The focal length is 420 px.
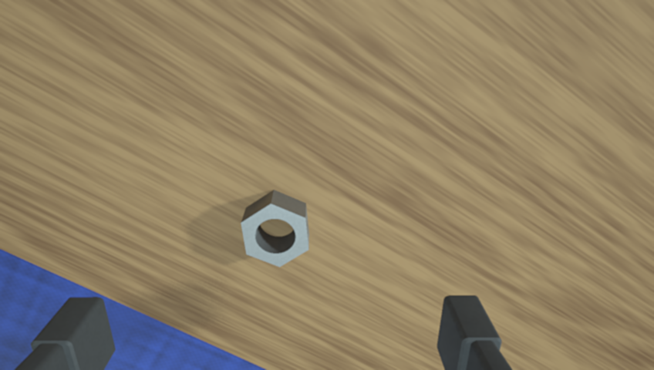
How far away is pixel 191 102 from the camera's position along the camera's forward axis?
0.397 ft

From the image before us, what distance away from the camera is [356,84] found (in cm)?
12.0

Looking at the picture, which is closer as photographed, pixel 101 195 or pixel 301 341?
pixel 101 195

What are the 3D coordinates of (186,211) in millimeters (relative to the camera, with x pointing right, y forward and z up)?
(-45, 135, -8)

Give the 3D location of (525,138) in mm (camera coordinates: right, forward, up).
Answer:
(60, 128, 14)

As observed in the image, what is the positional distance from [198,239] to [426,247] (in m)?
0.076

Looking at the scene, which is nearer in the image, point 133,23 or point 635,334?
point 133,23

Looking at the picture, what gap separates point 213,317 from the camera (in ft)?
0.501

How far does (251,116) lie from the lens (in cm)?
12.3

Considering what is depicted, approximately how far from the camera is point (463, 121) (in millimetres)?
125

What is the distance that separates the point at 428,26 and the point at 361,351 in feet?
0.384

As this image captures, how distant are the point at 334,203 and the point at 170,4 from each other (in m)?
0.073

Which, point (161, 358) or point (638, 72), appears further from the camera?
point (161, 358)

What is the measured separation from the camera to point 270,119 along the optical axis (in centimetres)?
12.4

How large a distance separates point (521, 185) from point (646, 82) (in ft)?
0.145

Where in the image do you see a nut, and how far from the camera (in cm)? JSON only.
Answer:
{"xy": [271, 243], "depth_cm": 13.5}

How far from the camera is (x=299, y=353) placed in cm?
16.1

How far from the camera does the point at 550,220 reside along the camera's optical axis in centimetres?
14.0
